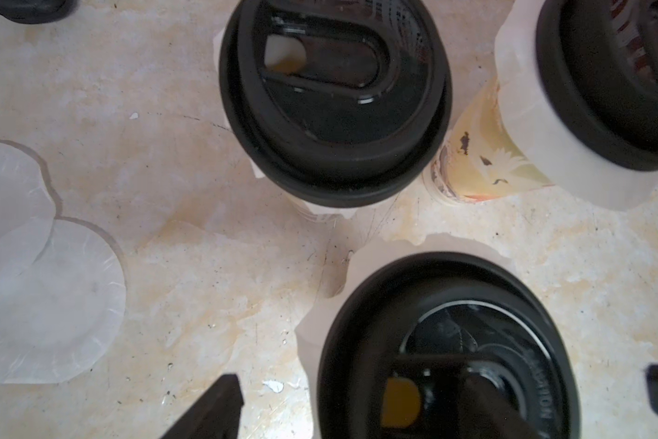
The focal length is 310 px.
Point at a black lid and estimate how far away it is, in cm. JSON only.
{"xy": [340, 126], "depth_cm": 10.2}
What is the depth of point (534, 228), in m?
0.310
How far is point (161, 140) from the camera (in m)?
0.275
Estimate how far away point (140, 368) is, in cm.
24.7
